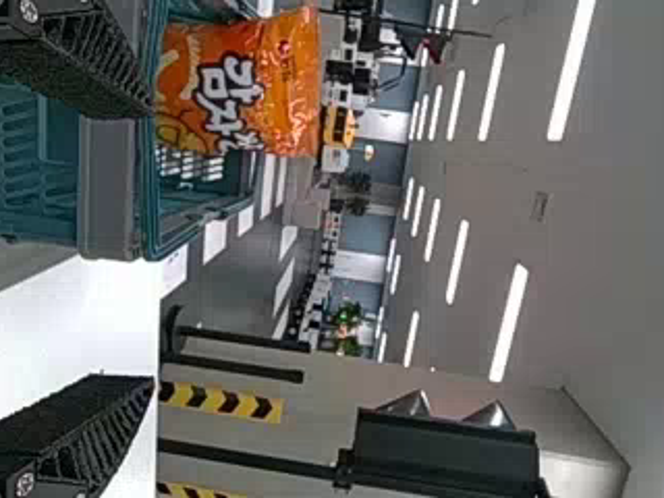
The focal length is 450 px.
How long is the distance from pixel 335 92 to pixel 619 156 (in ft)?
20.722

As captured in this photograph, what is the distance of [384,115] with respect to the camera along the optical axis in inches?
435.96

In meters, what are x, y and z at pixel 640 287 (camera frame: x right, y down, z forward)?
(1.741, 0.218, 2.567)

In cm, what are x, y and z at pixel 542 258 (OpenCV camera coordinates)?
(178.2, 7.9, 384.3)

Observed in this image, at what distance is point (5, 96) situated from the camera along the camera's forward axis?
26.7 centimetres

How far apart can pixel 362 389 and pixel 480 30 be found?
21.525ft

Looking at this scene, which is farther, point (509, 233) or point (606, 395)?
point (509, 233)

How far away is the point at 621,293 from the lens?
2723mm

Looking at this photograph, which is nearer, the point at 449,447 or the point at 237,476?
the point at 449,447

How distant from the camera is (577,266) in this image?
3277 millimetres

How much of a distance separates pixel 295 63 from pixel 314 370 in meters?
2.760

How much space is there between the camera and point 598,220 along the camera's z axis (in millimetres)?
3087

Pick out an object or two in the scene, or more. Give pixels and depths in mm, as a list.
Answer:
- orange bag (241,88): 426 mm

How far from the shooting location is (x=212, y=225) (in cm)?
336.3

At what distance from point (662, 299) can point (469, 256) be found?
12.056ft

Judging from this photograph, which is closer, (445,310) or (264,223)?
(264,223)

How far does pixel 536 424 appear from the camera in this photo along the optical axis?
8.906 ft

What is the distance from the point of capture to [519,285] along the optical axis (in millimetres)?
4178
